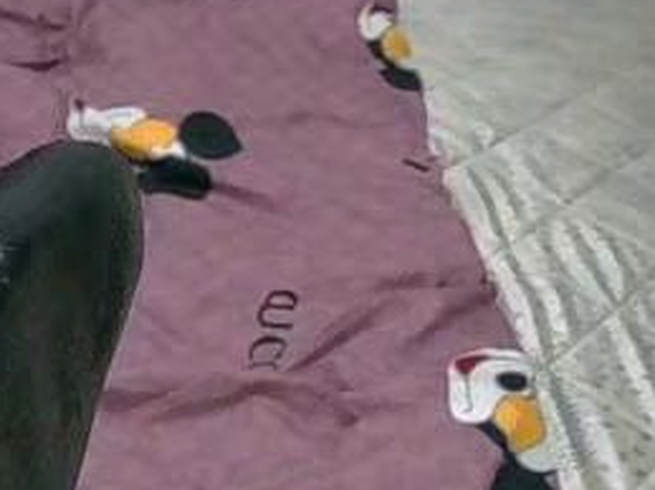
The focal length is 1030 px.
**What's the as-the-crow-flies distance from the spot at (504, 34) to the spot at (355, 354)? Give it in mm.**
556 millimeters

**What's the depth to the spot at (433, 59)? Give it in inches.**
38.1 inches

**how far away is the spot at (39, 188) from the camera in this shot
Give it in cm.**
8.6 centimeters

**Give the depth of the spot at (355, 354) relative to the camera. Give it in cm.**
60.4 centimeters

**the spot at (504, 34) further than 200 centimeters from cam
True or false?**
false

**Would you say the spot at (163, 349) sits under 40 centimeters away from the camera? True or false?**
false

